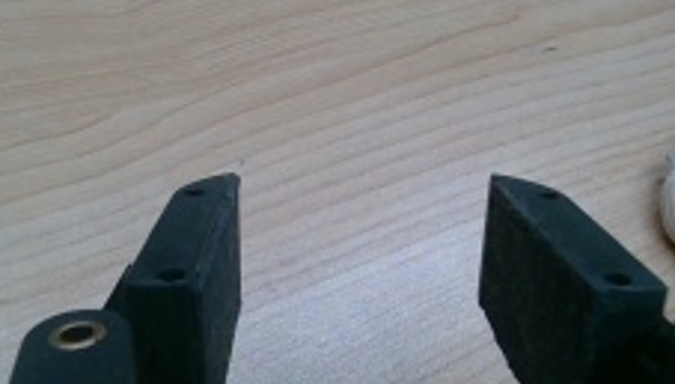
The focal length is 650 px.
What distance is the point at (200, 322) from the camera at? about 7.4 cm
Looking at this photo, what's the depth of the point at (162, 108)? about 19.0 cm
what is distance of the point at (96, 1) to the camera about 22.1 cm
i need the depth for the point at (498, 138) about 20.3 cm
